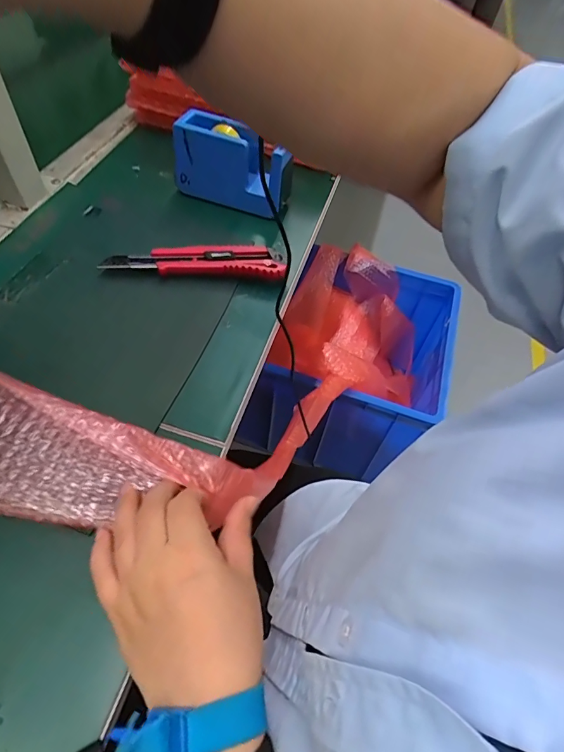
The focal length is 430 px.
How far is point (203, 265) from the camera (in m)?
0.429
